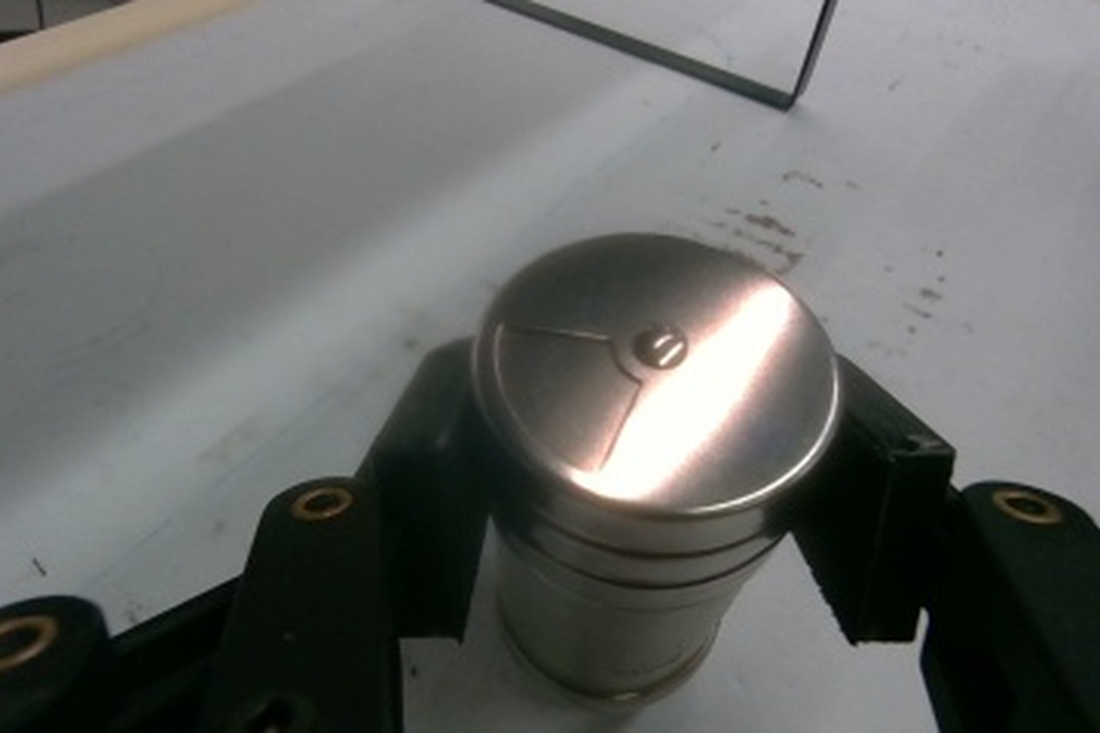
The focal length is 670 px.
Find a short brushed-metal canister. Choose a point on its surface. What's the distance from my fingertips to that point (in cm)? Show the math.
Where the fingertips would meet: at (622, 411), depth ~ 11.4 cm
Short brushed-metal canister: at (658, 383), depth ~ 6.3 cm
Ahead = object depth - fingertip depth = 6.3 - 11.4 = -5.1 cm
Right of the fingertips ~ -0.1 cm
Down from the fingertips ~ -0.6 cm
Total distance = sqrt(ahead**2 + right**2 + down**2) = sqrt((-5.1)**2 + (-0.1)**2 + (-0.6)**2) = 5.1 cm
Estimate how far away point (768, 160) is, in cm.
24.9
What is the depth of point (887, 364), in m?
0.187
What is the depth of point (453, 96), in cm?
26.7
